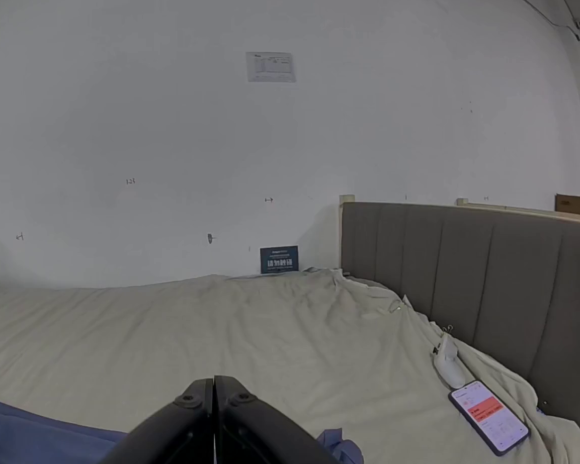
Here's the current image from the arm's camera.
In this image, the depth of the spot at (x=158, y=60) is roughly 106.5 centimeters.
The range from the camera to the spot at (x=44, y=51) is 87.5 centimeters.
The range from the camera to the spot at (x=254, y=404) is 7.7 centimeters.
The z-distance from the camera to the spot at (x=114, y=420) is 32.4 centimeters.
